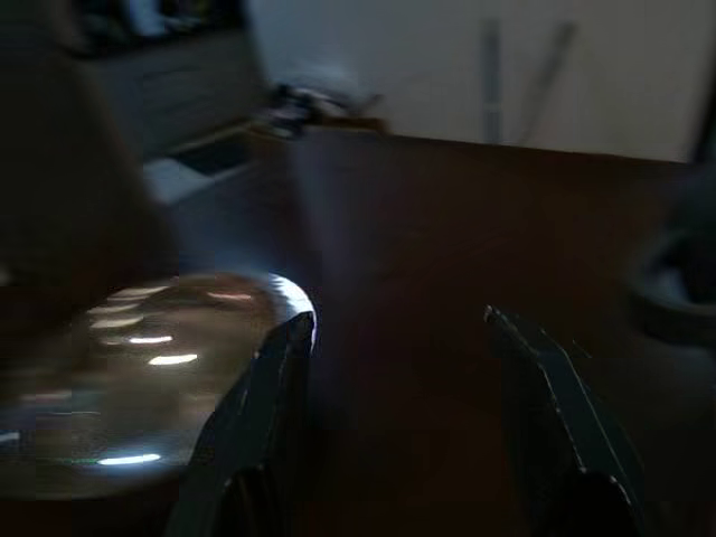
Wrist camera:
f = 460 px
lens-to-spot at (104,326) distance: 12 inches
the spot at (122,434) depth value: 10 inches
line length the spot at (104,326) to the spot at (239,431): 11 inches
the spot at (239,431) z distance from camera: 3 inches
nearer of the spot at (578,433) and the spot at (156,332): the spot at (578,433)
